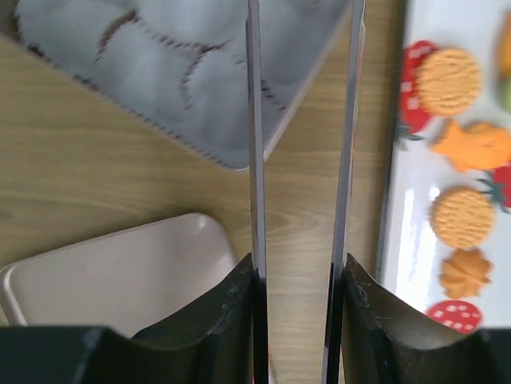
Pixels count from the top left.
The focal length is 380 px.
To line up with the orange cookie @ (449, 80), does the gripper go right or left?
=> right
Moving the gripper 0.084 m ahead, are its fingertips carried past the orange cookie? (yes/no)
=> No
